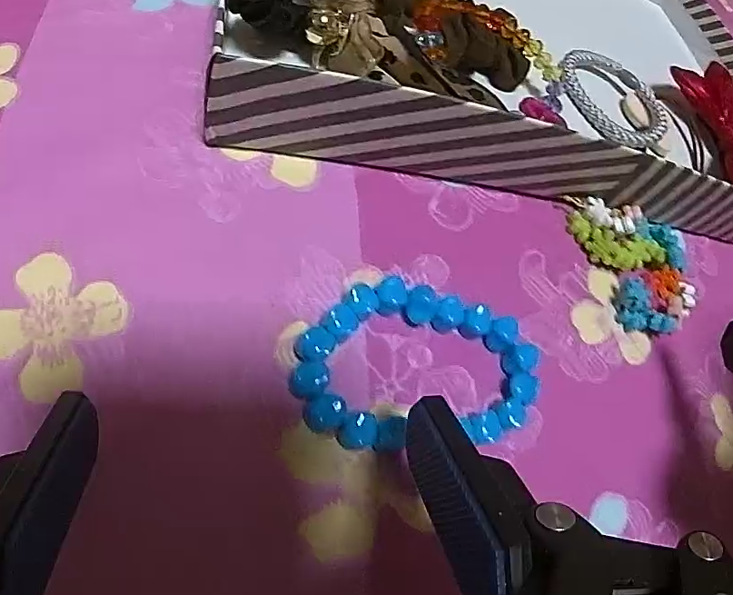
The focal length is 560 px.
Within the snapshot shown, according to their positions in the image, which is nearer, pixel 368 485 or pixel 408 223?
pixel 368 485

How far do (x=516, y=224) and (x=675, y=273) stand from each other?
7.0 cm

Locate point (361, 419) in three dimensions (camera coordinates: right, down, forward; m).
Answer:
(-0.001, 0.030, 0.137)

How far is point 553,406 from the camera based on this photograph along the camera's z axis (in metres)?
0.165

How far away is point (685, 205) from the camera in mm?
206

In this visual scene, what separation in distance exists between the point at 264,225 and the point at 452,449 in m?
0.087

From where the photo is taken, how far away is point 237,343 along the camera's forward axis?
14.0cm

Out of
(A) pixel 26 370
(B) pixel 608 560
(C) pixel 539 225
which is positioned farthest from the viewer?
(C) pixel 539 225

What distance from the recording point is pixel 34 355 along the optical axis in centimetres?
12.0

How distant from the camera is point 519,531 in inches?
3.14

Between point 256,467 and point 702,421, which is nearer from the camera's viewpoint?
point 256,467

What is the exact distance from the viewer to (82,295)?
0.131 metres

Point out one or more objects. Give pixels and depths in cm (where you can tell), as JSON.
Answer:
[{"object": "tray", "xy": [403, 127], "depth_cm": 16.1}, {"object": "blue bead bracelet", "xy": [417, 368]}]

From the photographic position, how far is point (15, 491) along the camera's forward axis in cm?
7.2

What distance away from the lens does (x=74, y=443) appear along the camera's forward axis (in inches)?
3.64

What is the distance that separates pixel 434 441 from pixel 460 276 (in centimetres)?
7.7

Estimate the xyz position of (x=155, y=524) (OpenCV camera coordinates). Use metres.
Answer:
(-0.046, 0.053, 0.115)

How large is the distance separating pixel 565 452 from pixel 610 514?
2.7 centimetres
